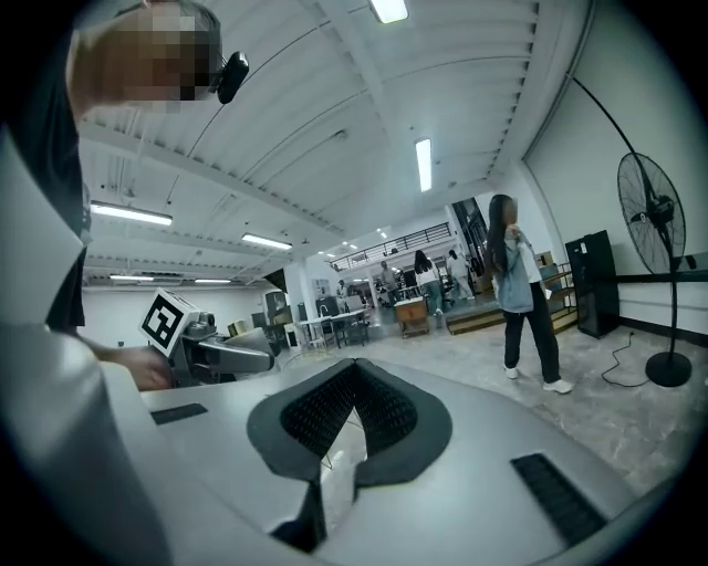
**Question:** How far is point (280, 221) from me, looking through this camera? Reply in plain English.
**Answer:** Along the camera's viewing axis, point (280, 221) is 3.133 meters out.

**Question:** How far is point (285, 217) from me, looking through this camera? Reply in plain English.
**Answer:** Along the camera's viewing axis, point (285, 217) is 3.019 meters out.

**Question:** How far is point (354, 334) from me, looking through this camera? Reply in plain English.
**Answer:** Along the camera's viewing axis, point (354, 334) is 4.235 meters out.

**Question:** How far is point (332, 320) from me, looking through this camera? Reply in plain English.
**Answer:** Along the camera's viewing axis, point (332, 320) is 4.086 meters out.

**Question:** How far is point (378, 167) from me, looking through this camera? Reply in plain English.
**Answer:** Along the camera's viewing axis, point (378, 167) is 2.282 meters out.

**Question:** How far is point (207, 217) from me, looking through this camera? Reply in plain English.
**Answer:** Along the camera's viewing axis, point (207, 217) is 2.201 meters out.

